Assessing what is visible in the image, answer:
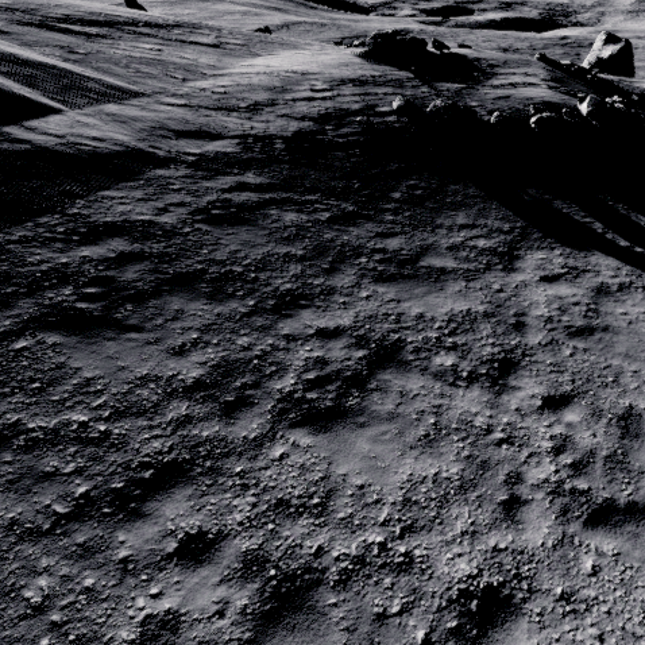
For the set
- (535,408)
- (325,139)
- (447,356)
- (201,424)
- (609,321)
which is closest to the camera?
(201,424)

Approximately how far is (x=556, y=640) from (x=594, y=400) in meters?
4.04

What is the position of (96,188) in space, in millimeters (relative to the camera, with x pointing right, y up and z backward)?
(-5240, 3130, -10635)

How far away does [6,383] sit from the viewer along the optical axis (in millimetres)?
6186

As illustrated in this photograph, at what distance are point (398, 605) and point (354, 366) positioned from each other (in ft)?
11.9

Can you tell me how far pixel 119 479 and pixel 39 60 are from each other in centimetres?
1666

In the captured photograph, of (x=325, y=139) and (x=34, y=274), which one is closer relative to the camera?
(x=34, y=274)

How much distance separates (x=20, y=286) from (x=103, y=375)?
2.57 metres

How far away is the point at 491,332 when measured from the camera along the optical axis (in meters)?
8.34

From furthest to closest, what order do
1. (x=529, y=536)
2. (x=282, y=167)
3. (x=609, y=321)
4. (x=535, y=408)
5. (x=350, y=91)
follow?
(x=350, y=91) > (x=282, y=167) > (x=609, y=321) > (x=535, y=408) > (x=529, y=536)

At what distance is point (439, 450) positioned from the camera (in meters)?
6.16

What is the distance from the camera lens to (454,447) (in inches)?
245

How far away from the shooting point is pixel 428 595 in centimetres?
467

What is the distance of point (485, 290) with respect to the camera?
9440mm

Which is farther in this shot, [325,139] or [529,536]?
[325,139]

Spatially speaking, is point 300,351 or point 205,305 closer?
point 300,351

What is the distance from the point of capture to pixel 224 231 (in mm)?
9960

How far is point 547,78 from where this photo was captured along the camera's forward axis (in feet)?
67.7

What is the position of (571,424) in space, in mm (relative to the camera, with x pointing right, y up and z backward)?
(4041, -1652, -6656)

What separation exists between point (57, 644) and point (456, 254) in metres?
9.84

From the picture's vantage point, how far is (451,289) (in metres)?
9.37

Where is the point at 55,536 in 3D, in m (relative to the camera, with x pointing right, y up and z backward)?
(-2.85, -2.31, -4.85)

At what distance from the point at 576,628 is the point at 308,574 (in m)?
3.01
